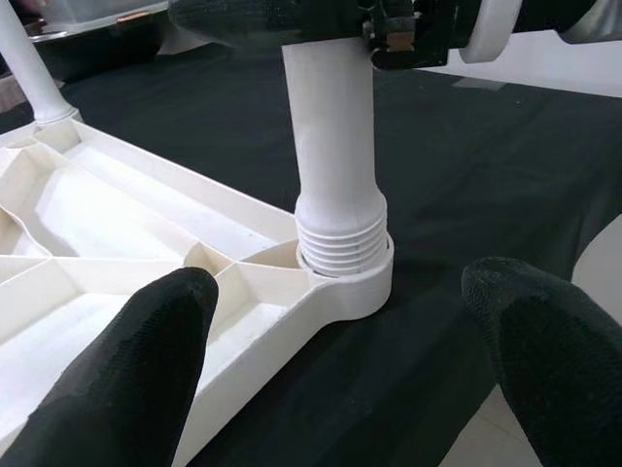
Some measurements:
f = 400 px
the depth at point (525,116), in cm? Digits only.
45
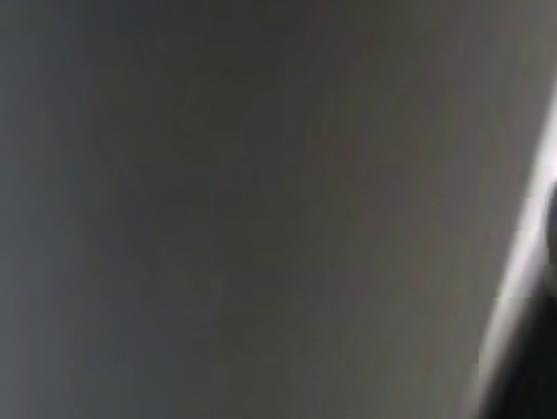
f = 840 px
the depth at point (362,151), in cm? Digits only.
5
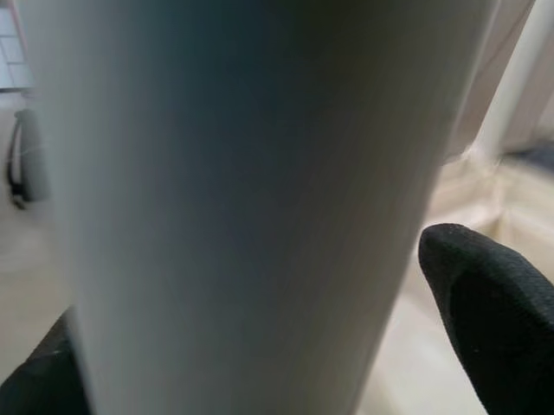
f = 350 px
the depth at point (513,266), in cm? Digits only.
7
